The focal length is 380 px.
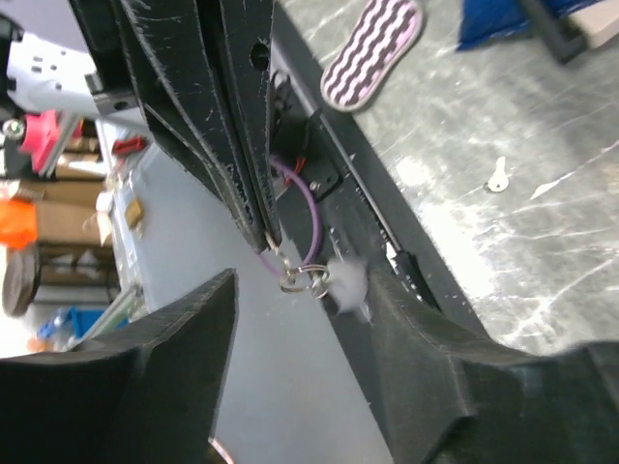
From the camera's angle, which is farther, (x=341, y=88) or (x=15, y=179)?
(x=15, y=179)

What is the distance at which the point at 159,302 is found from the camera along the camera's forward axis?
72.3 centimetres

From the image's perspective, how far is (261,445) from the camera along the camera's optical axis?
0.52m

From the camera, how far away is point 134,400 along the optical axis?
0.07 metres

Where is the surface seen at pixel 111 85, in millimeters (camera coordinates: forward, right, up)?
(164, -89, 63)

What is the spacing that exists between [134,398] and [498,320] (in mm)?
361

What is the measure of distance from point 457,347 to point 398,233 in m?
0.37

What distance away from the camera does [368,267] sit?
449 millimetres

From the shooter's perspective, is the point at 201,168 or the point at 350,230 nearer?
the point at 201,168

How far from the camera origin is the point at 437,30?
434 millimetres

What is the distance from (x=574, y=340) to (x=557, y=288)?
0.04 m

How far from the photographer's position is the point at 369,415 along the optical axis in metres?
0.42

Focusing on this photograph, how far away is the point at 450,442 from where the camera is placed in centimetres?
6.6

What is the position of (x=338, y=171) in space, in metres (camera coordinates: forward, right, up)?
(0.494, 0.029, 0.076)

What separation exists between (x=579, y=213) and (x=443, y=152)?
0.14 meters

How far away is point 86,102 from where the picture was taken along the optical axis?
0.41 metres
